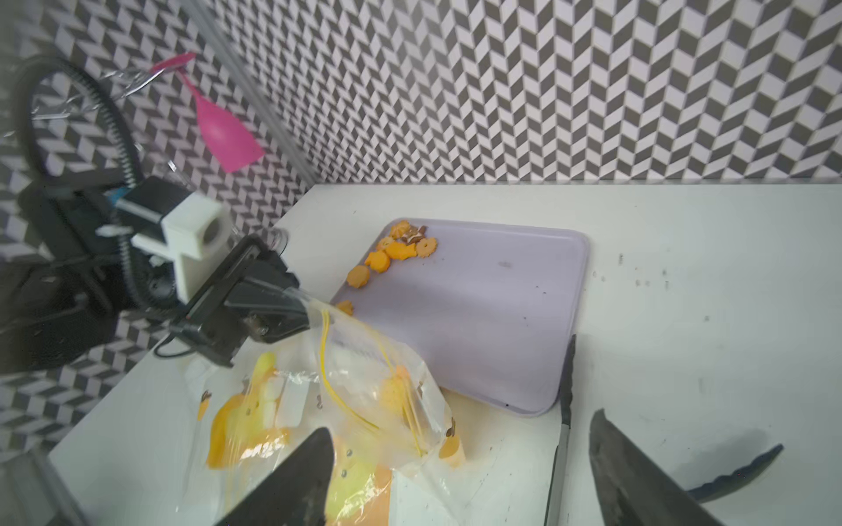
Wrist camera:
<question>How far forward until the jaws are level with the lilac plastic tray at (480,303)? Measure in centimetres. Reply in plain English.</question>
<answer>Counting only the direction the gripper points, the lilac plastic tray at (480,303) is ahead of the jaw tips by 28.7 centimetres.</answer>
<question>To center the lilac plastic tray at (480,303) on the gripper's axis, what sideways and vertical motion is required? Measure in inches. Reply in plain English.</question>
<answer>In the gripper's frame, pointing the fingers straight at the lilac plastic tray at (480,303) calls for a shift of 2.5 inches to the right and 5.3 inches down.</answer>
